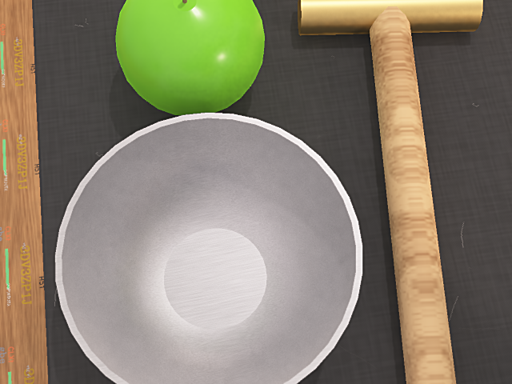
(1) Guess how far the surface at (399,80) is from the lens. [centimeters] Return JSON.
Solution: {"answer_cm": 38.7}
(2) Say the depth of the surface at (327,261). [centimeters] Return JSON.
Solution: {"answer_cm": 34.8}
(3) Measure the surface at (305,321) to the surface at (327,261), straight line. [centimeters] Return JSON.
Solution: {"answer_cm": 3.3}
(4) Camera distance of the bowl at (209,255) (centimeters)? Return JSON.
Solution: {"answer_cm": 37.3}
(5) Tell me if the surface at (161,332) is farther away than the surface at (498,45). Return JSON.
Solution: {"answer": false}
(6) From the surface at (176,42), how far is the bowl at (209,255) (centimeters)? Return JSON.
Solution: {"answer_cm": 11.7}
(7) Estimate depth: the surface at (176,42). [centimeters] Return JSON.
Solution: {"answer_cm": 34.0}
